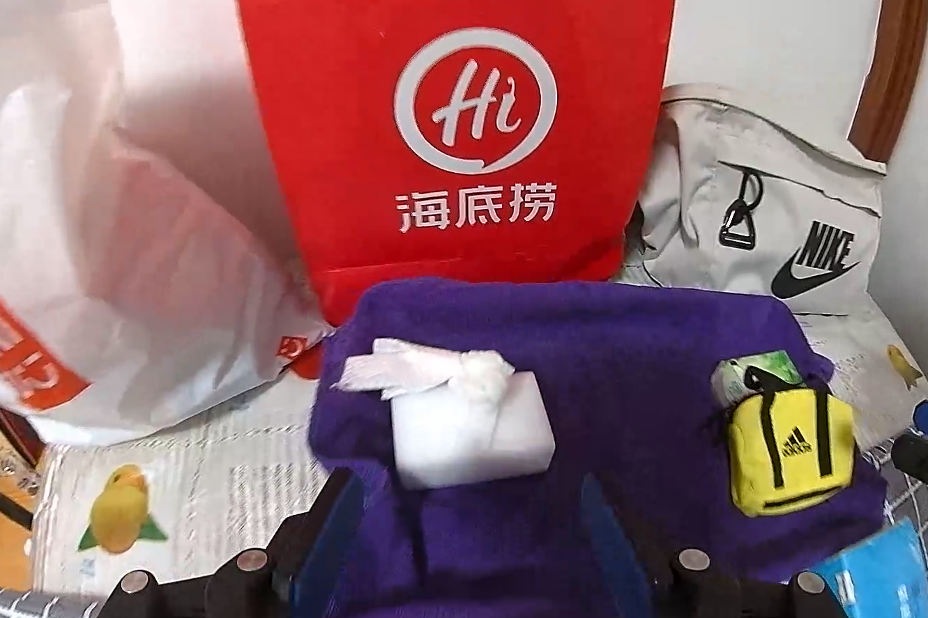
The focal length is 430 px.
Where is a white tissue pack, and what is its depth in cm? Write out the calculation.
Location: (473, 433)
Edge pixels: (446, 350), (446, 486)
Size in pixels = 486 - 350 = 136 px
Physical size ≈ 7.2 cm
Depth = focal length * physical size / size in pixels = 430 * 7.2 / 136 = 22.8 cm
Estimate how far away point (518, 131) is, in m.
0.207
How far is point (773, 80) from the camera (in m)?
0.311
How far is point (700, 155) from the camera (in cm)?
26.1
